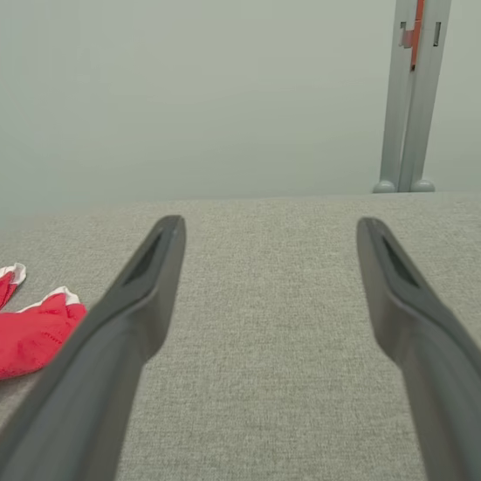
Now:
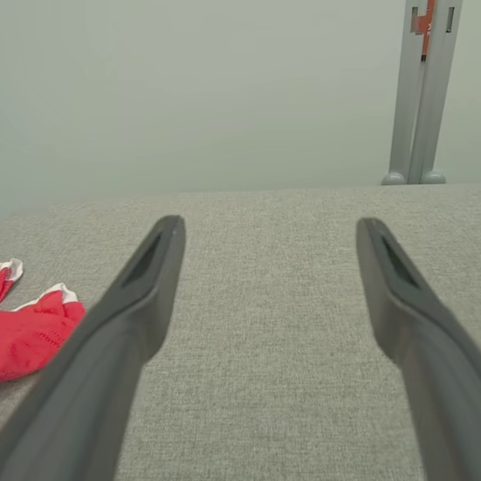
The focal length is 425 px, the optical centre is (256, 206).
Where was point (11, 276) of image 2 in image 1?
[15, 279]
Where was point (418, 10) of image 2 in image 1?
[406, 25]
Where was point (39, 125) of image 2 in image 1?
[38, 133]
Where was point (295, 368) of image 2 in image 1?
[286, 364]
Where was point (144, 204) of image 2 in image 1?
[142, 211]
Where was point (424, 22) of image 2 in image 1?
[412, 35]
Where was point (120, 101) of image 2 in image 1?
[117, 111]
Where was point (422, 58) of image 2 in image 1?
[411, 68]
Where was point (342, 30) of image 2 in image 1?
[333, 43]
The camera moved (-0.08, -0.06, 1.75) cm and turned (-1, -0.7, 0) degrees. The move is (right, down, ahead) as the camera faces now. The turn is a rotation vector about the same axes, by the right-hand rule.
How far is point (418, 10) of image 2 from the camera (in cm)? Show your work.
Same point in image 1: (406, 25)
Lens distortion: small
Without the rotation = (406, 25) rotated by (1, 0.7, 0) degrees = (413, 15)
Shift in x = 413 - 418 = -5 px, too small to triangulate
Depth by eye: about 60.2 cm
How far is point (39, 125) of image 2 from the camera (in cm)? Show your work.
Same point in image 1: (38, 133)
Lens distortion: small
Without the rotation = (38, 133) rotated by (1, 0.7, 0) degrees = (44, 126)
Shift in x = 44 - 39 = 5 px, too small to triangulate
Depth by eye: about 71.0 cm
